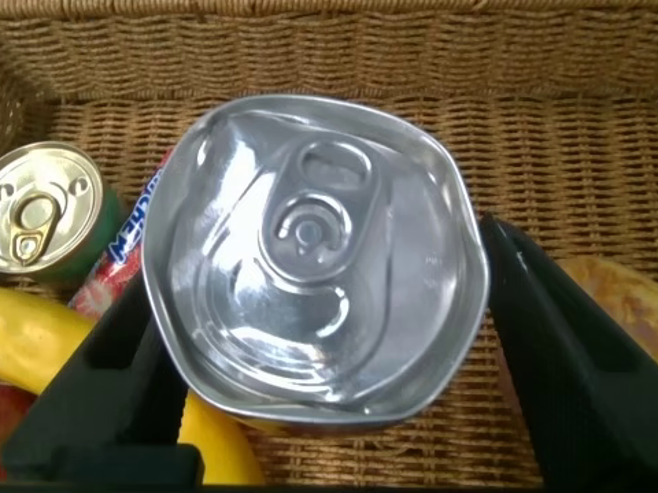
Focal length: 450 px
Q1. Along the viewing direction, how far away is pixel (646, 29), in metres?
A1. 0.217 metres

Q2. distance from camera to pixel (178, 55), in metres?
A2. 0.235 metres

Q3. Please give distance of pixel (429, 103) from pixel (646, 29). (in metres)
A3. 0.104 metres

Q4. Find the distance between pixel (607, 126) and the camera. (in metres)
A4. 0.248 metres

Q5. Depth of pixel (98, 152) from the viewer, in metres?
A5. 0.252 metres

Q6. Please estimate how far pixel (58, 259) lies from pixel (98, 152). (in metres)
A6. 0.086 metres

